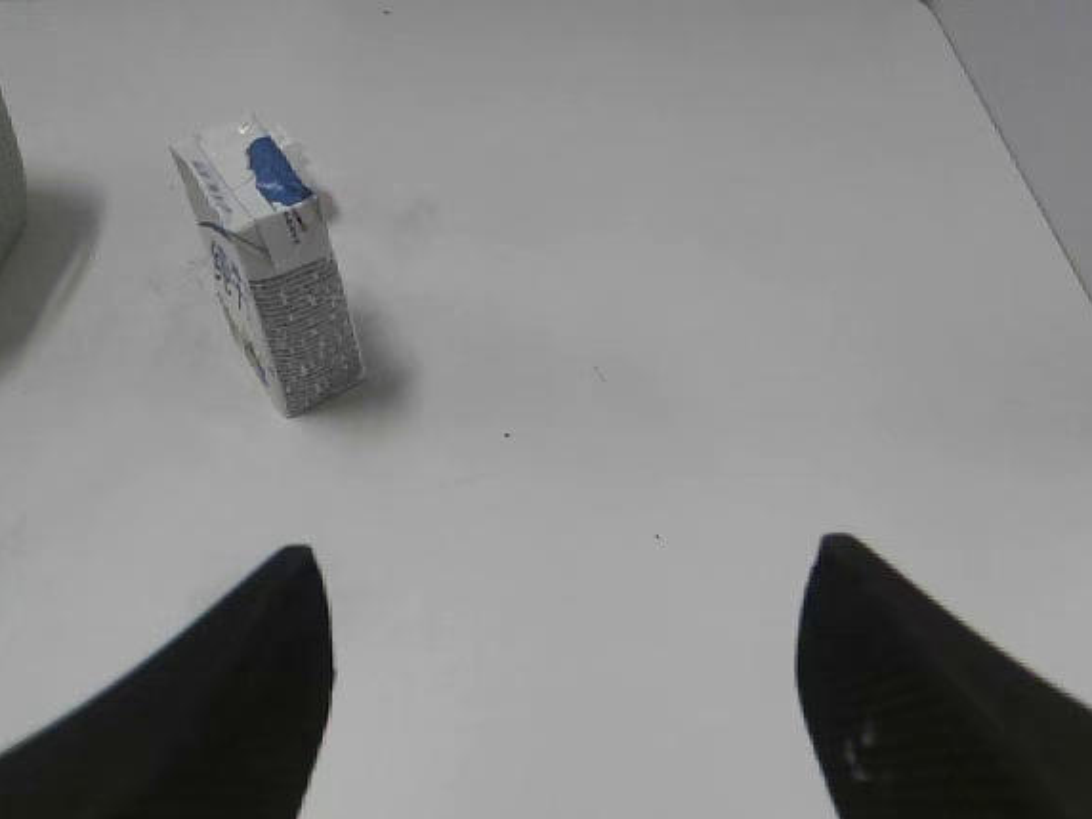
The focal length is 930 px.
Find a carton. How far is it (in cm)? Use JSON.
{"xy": [272, 266], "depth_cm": 34.2}
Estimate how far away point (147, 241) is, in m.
0.470
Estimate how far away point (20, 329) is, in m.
0.432
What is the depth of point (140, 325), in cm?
43.5
